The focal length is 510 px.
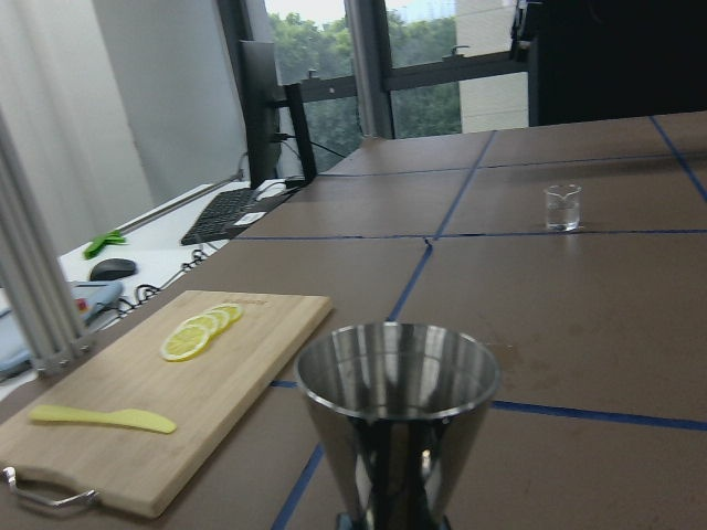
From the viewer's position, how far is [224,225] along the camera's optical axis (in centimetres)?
136.4

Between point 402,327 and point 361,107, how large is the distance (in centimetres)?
142.8

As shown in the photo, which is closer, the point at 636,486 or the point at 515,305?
the point at 636,486

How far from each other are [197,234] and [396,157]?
569 mm

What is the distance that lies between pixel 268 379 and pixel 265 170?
82.0cm

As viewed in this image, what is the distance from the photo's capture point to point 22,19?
2.221 meters

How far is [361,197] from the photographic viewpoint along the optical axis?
3.658 feet

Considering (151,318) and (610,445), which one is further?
(151,318)

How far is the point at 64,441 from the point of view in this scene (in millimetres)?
479

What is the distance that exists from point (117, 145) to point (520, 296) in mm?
2279

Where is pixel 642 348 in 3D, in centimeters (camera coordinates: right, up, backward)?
(27.8, -7.8, -49.5)

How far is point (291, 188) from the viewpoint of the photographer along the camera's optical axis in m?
1.582

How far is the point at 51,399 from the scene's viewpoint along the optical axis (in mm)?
549

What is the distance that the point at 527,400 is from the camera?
45.6cm

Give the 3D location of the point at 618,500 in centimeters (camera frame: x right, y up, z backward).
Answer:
(18.1, -15.9, -35.0)

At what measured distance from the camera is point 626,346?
1.648ft

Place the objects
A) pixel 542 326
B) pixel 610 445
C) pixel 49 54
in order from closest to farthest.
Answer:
1. pixel 610 445
2. pixel 542 326
3. pixel 49 54

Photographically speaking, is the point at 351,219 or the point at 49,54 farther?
the point at 49,54

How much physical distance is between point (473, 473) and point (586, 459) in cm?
8.5

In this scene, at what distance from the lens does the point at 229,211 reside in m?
1.471

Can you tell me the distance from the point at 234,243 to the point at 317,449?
59.6 cm

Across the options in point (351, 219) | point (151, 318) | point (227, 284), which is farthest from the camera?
point (351, 219)

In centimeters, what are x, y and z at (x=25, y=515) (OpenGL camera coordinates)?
(-27.4, -20.7, -42.6)
